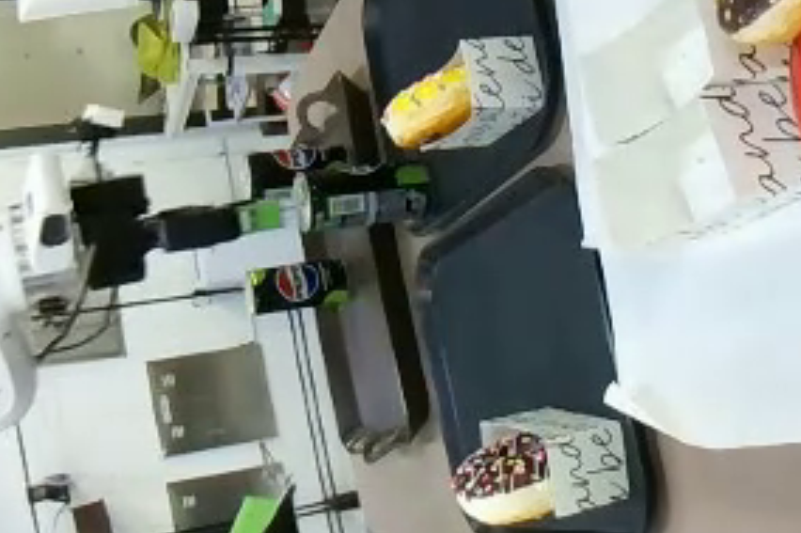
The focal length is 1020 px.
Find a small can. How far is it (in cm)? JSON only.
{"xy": [314, 283], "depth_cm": 112.3}
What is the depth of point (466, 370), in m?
0.855
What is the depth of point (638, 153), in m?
0.537
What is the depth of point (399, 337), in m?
0.983
